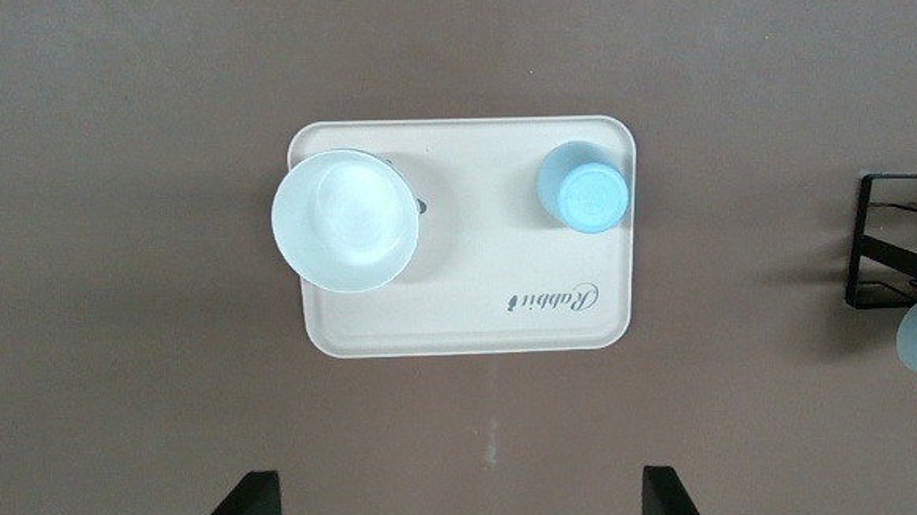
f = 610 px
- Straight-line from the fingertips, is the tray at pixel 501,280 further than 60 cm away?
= No.
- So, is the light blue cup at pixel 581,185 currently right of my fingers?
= Yes.
